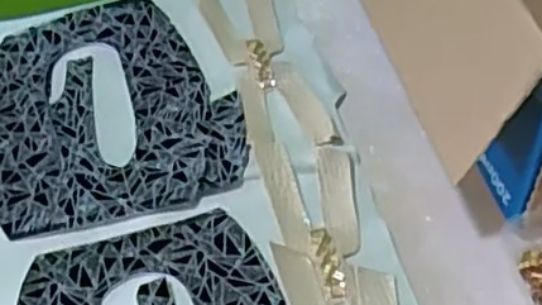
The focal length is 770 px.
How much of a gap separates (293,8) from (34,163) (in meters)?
0.273

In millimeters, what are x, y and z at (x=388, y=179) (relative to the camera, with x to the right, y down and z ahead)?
(92, 21, 602)

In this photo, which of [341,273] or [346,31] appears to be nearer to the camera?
[341,273]

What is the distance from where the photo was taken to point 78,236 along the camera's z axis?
0.579 m

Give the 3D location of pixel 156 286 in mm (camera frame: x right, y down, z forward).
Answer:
(-81, 94, 542)

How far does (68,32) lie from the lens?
70.6 cm

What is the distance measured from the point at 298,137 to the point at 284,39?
110 millimetres

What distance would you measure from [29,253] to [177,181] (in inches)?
4.76

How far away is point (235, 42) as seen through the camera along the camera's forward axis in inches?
27.32

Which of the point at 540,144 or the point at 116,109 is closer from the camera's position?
the point at 540,144

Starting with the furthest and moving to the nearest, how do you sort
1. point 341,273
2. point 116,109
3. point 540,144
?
point 116,109
point 341,273
point 540,144

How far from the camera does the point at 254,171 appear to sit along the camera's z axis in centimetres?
60.5

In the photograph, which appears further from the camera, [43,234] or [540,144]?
[43,234]

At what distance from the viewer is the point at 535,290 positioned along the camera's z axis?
1.711 feet

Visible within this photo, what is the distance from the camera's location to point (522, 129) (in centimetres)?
49.8

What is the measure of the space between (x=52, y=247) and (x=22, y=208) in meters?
0.046

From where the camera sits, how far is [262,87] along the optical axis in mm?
667

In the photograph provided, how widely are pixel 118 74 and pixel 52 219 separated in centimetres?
15.3

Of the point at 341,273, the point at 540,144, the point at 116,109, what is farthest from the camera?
the point at 116,109

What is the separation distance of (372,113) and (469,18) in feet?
0.381

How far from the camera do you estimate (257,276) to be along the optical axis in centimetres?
54.8

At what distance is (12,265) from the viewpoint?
1.834 feet

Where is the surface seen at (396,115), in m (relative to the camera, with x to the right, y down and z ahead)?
(0.104, -0.031, 0.643)
